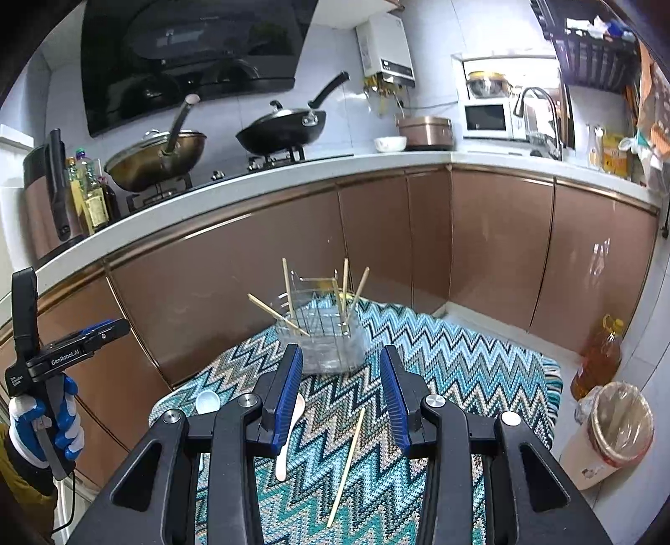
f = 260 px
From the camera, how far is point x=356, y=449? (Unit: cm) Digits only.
30.6
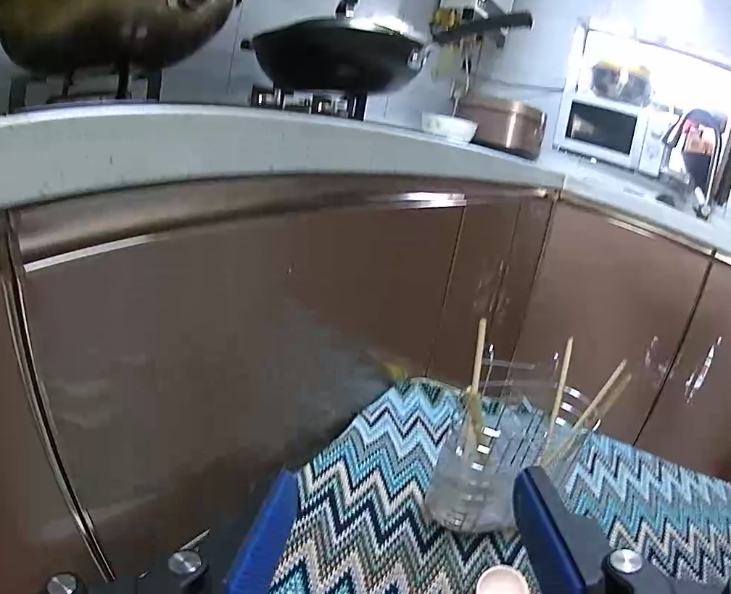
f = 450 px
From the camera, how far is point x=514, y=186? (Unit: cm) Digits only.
78.4
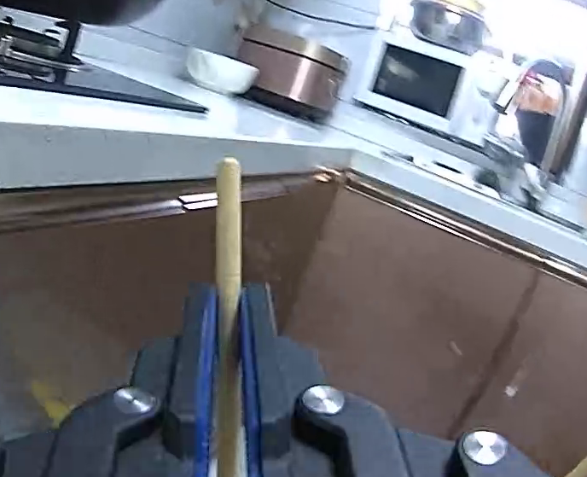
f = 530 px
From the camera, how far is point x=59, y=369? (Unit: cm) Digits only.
43.1
